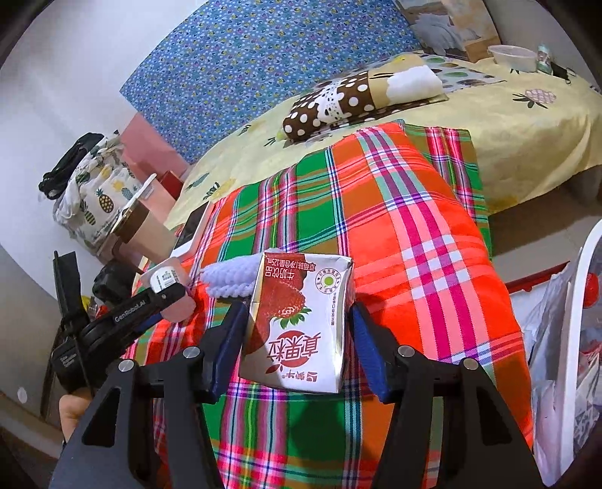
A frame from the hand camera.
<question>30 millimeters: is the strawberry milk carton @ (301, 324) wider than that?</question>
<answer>yes</answer>
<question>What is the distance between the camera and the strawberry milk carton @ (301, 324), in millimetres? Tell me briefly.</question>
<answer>The depth of the strawberry milk carton @ (301, 324) is 106 millimeters.</answer>
